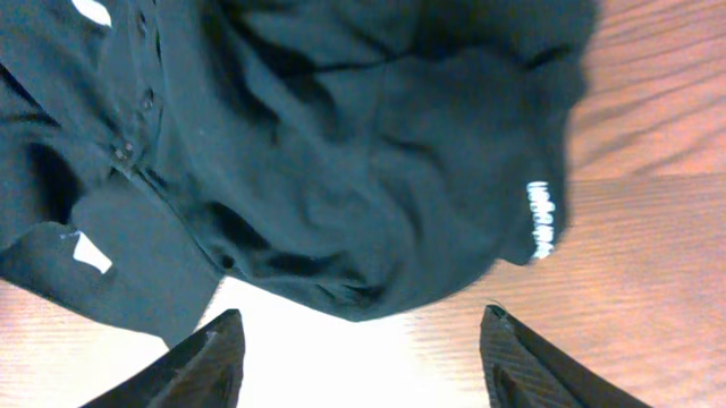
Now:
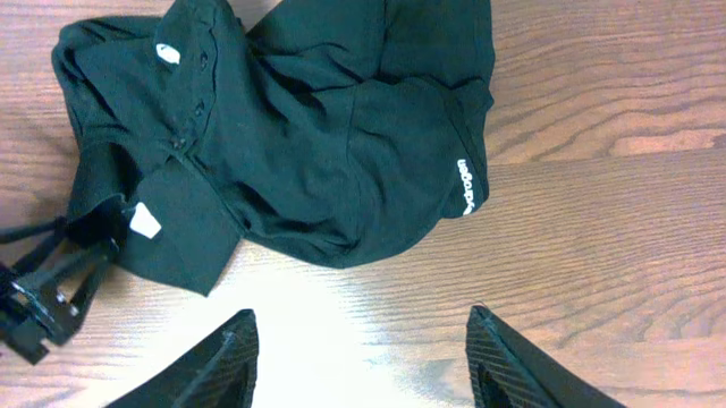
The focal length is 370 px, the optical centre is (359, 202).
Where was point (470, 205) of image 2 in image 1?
[545, 247]
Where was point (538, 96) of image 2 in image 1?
[656, 77]
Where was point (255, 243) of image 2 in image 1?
[243, 282]
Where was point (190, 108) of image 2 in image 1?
[134, 97]
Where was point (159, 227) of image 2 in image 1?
[109, 263]
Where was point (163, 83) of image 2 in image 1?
[94, 53]
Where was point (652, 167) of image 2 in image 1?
out of view
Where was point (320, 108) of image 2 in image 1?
[327, 100]
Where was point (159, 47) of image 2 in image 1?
[78, 1]
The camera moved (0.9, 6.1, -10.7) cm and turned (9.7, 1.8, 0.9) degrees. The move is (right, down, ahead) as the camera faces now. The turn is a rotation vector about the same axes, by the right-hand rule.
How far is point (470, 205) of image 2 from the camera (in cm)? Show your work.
In image 1: (545, 247)
Lens distortion: small
Corrected for the turn = (545, 247) rotated by (-9.7, -1.8, -0.9) degrees = (538, 308)
Disparity in y = 308 − 205 = 103 px
Pixels from centre = 308 − 202 = 106 px
Depth = (focal length × move down − pixels from centre × move ahead) ÷ disparity = (370 × 6.1 − 106 × (-10.7)) ÷ 103 = (2257 − (-1134.2)) ÷ 103 = 3391.2 ÷ 103 = 32.9 cm
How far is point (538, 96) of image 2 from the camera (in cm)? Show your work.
In image 1: (656, 77)
Lens distortion: small
Corrected for the turn = (656, 77) rotated by (-9.7, -1.8, -0.9) degrees = (624, 141)
Disparity in x = 624 − 538 = 86 px
Pixels from centre = 624 − 359 = 265 px
Depth = (focal length × move right − pixels from centre × move ahead) ÷ disparity = (370 × 0.9 − 265 × (-10.7)) ÷ 86 = (333 − (-2835.5)) ÷ 86 = 3168.5 ÷ 86 = 36.8 cm
